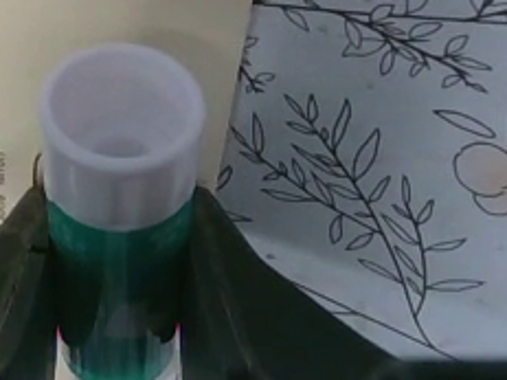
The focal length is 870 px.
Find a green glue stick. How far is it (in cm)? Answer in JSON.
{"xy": [119, 106], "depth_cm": 10.3}
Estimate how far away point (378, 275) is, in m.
0.145
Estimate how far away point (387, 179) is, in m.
0.134
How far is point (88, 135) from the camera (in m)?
0.102
